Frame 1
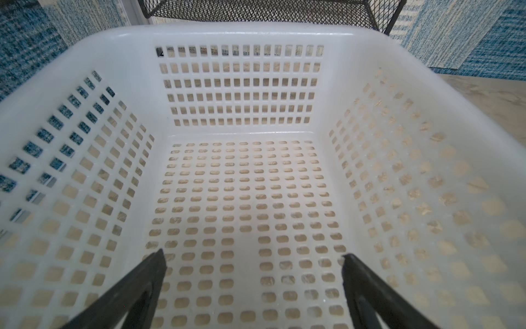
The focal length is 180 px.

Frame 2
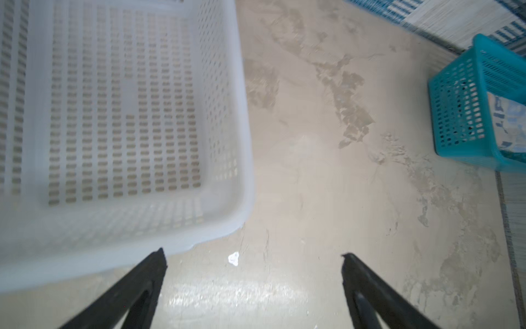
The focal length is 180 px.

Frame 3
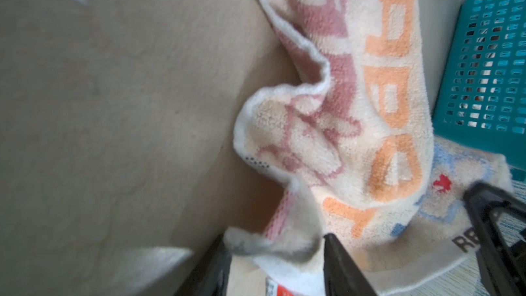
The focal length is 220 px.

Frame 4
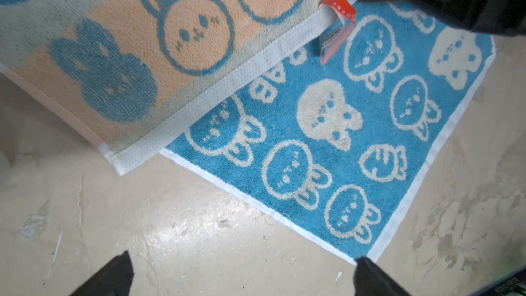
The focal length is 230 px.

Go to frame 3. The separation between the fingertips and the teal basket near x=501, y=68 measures 14.4 inches.
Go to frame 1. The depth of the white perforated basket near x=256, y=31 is 7.2 inches.
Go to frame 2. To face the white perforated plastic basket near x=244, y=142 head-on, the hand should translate 0.3 inches left and 0.7 inches up.
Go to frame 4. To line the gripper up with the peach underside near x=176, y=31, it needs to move 1.8 inches left.
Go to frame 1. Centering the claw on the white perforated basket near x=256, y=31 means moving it 0.2 inches right and 4.4 inches up.
